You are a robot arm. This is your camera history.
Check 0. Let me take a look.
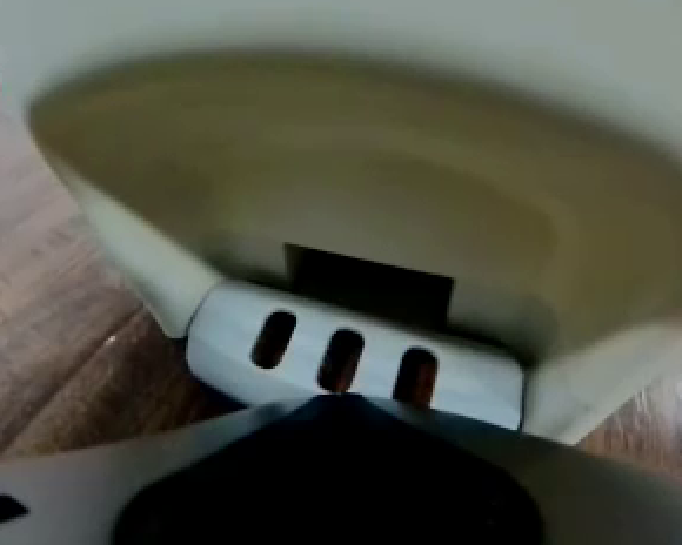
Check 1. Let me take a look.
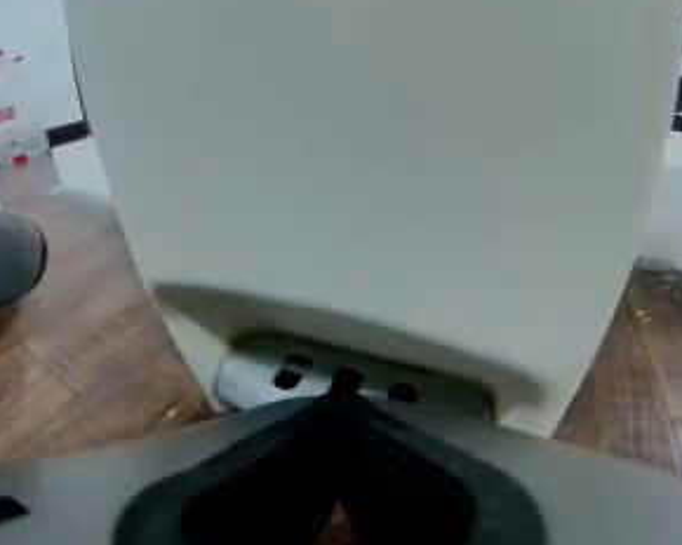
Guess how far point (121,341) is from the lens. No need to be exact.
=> 0.24 metres
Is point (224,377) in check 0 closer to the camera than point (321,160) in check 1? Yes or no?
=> no
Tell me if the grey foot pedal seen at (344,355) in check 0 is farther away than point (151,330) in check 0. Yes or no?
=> no
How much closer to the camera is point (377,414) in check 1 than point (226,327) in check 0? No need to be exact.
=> 0.03 metres
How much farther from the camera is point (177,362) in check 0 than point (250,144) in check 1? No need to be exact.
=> 0.06 metres
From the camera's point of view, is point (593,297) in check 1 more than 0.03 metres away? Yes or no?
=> yes
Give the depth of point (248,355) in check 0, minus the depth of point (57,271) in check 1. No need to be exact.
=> -0.22 metres
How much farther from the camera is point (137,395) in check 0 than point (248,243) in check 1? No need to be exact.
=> 0.03 metres
